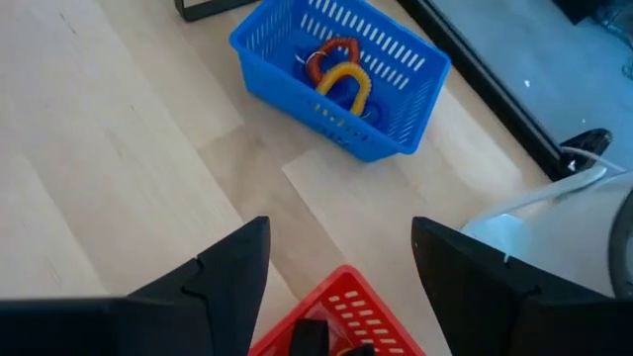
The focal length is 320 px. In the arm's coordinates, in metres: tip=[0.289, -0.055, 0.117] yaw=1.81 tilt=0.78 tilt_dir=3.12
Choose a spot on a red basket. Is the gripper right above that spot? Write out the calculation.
Red basket: pixel (336, 316)
Spot straight below the gripper: (282, 272)
Error right in the image ≈ 0.038 m
Error up in the image ≈ -0.029 m
Image right, in the arm's axes = (cos(yaw), sin(yaw)) = (cos(1.81), sin(1.81)) = (-0.237, 0.972)
Image up, in the arm's axes = (-sin(yaw), cos(yaw)) = (-0.972, -0.237)
Move = error right · image right + error up · image up = 0.038 · (-0.237, 0.972) + (-0.029) · (-0.972, -0.237) = (0.019, 0.044) m
Goal = tip + move = (0.289, -0.055) + (0.019, 0.044) = (0.308, -0.011) m
Distance to move = √(0.019² + 0.044²) = 0.048 m
Lined up (within 0.02 m)? 0.048 ≥ 0.02, so no
